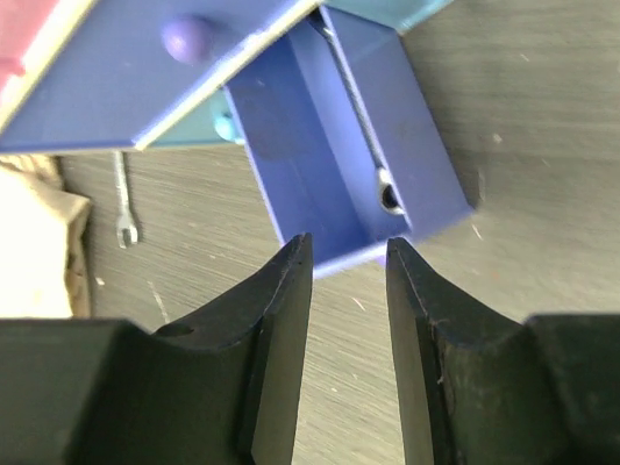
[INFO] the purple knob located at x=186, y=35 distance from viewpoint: 7 inches
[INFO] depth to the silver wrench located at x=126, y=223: 17 inches
